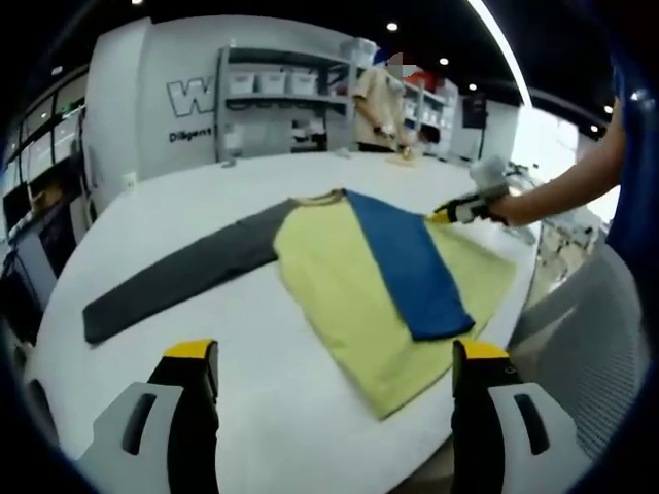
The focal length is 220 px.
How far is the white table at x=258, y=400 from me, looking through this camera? 13.4cm
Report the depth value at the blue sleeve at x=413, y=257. 31.8cm
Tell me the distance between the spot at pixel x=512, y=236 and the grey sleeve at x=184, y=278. 71.5cm
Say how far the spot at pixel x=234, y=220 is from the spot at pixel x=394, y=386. 38.1cm
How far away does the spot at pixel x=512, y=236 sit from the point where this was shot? 44.8cm
